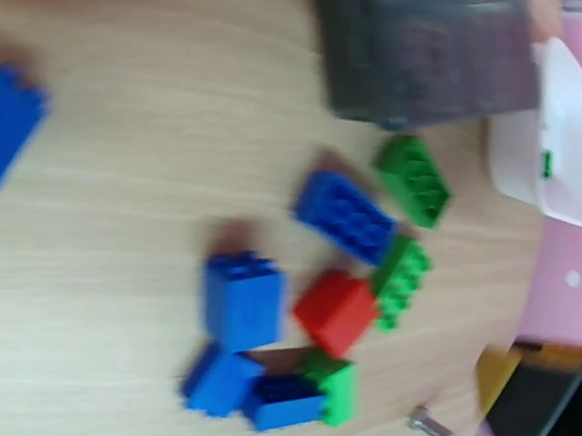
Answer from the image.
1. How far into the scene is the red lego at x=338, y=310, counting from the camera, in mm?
243 mm from the camera.
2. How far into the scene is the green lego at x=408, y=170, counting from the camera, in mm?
260 mm from the camera.
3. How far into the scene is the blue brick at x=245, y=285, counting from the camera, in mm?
206 mm from the camera.
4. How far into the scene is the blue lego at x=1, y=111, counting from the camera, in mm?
135 mm from the camera.
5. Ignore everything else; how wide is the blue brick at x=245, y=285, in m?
0.039 m or so.
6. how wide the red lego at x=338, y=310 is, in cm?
Around 4.3 cm across.
